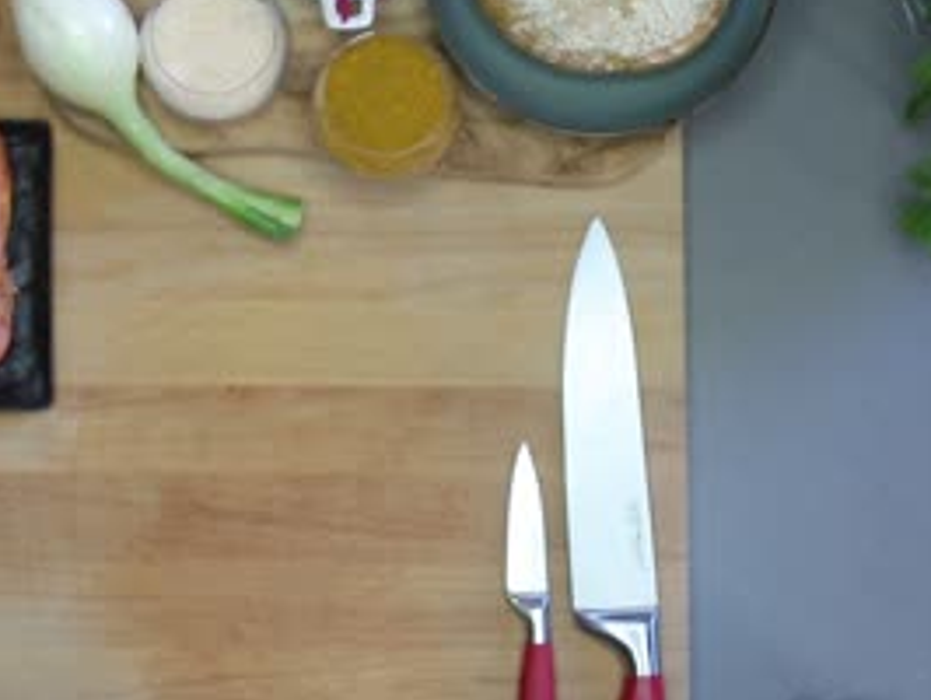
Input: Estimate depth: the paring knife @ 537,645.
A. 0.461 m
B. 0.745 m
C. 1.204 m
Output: C
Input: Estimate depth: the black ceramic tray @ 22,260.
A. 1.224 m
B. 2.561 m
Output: A
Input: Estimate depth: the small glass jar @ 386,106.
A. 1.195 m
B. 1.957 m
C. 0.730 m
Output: A
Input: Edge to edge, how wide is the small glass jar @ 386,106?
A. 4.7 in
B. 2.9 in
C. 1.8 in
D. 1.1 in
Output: B
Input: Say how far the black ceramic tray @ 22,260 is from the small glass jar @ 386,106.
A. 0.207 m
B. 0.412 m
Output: A
